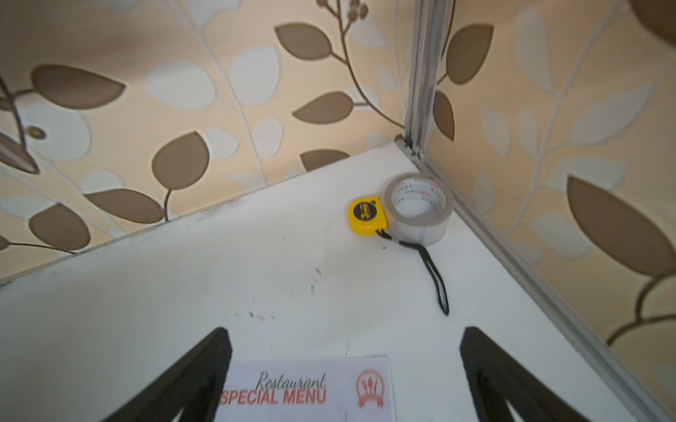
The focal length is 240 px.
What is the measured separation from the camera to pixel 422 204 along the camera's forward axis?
14.51 inches

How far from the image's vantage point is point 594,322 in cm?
26.4

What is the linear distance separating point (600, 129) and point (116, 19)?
0.508 metres

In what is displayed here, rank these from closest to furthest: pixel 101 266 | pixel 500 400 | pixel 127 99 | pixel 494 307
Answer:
1. pixel 500 400
2. pixel 494 307
3. pixel 127 99
4. pixel 101 266

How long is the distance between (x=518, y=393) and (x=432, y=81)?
1.226 feet

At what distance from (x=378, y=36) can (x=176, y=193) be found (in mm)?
440

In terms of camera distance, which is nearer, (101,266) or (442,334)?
(442,334)

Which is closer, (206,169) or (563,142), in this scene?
(563,142)

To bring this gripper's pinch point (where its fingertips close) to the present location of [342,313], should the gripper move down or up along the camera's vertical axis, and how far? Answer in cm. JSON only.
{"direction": "down", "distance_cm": 7.0}

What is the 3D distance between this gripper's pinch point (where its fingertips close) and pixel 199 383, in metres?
0.052

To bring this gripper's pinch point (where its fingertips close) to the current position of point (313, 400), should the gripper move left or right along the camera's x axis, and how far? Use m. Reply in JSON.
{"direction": "left", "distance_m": 0.031}

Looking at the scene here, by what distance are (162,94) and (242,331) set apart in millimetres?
326

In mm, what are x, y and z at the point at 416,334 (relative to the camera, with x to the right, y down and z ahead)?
(82, 135, 266)

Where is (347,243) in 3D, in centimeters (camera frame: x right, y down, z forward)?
(0.6, 5.0, 34.5)

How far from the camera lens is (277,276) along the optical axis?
12.86 inches

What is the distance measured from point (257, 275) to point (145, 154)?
258 mm

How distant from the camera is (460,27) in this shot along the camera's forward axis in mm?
287

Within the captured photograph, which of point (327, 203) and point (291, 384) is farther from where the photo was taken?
point (327, 203)

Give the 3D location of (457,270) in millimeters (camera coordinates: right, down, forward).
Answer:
(148, 77, 308)

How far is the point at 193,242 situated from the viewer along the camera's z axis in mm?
380

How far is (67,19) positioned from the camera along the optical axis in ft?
0.848

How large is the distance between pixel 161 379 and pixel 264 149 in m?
0.420

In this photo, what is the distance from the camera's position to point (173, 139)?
0.379m

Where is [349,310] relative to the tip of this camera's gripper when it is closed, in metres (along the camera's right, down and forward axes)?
(0.007, 0.068, 0.193)

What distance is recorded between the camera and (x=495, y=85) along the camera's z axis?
0.896ft

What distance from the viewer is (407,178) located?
355 millimetres

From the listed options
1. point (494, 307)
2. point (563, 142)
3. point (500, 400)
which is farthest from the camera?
point (494, 307)
